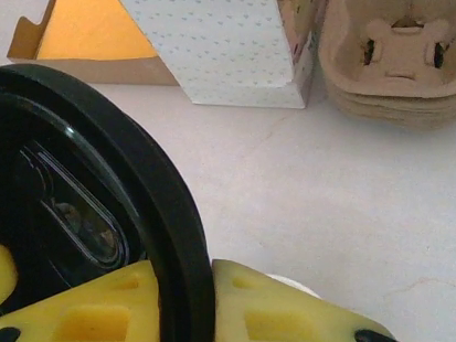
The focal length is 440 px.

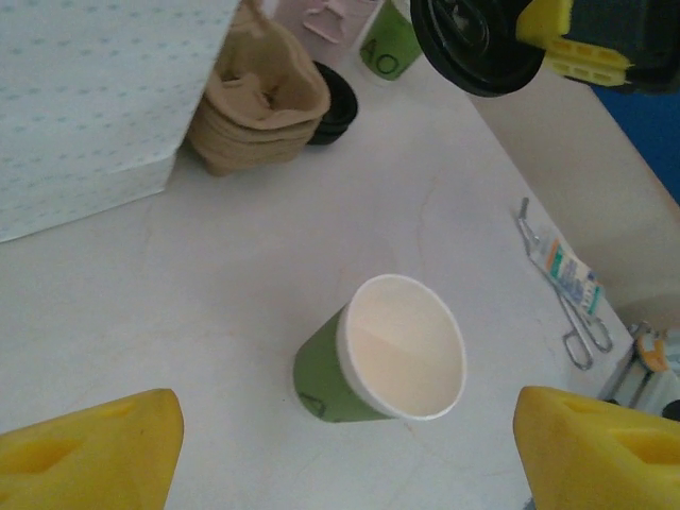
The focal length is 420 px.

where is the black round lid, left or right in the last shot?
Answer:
Right
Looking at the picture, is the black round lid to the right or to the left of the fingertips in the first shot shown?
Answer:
Left
